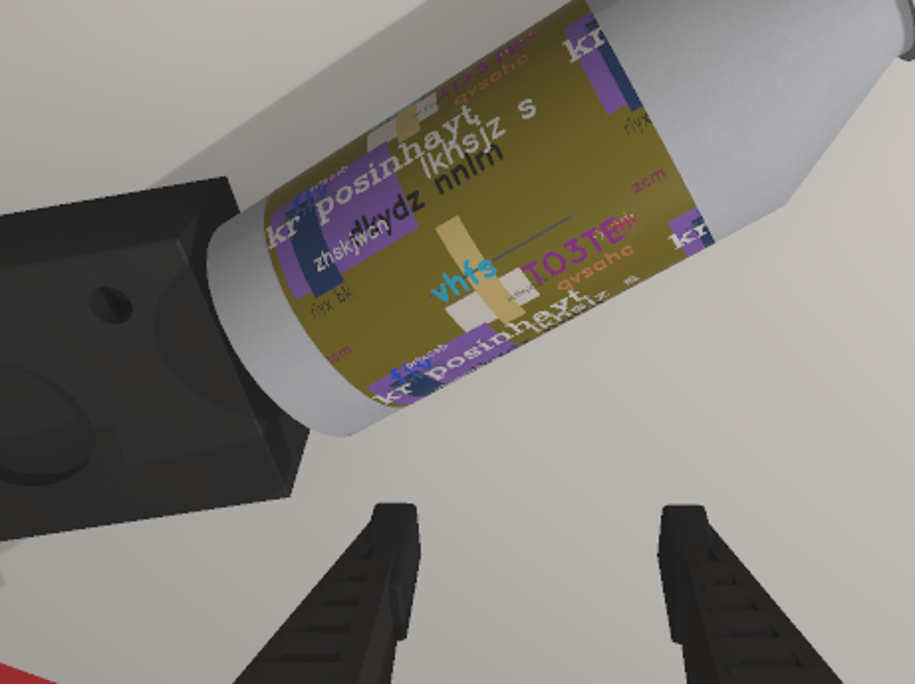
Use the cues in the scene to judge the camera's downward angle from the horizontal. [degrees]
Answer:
Around 57 degrees
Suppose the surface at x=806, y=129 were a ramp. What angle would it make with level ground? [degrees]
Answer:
Around 32 degrees
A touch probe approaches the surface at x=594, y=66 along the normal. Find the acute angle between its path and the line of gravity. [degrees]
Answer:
Around 48 degrees
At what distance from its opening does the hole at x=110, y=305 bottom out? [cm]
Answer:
Around 1 centimeter
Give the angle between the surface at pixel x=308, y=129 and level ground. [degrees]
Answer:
Around 0 degrees
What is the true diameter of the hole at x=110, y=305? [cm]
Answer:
Around 1 centimeter
